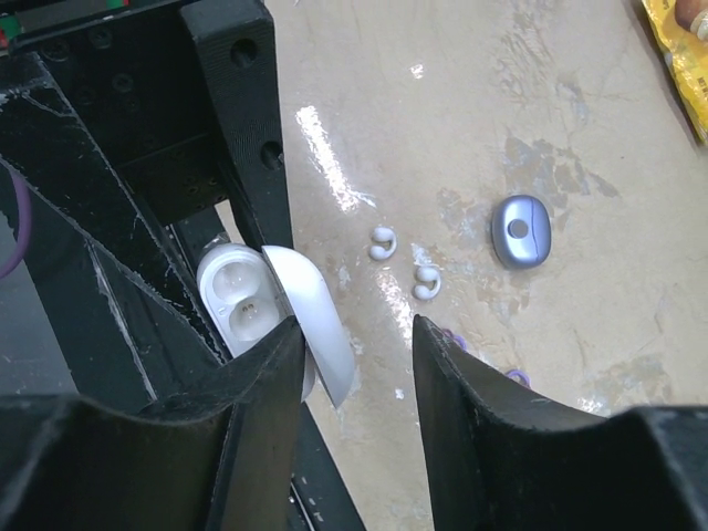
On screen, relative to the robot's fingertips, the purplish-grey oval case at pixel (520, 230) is higher.
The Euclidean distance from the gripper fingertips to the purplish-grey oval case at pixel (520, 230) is 0.252 m.
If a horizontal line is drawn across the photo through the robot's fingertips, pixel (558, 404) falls below it.
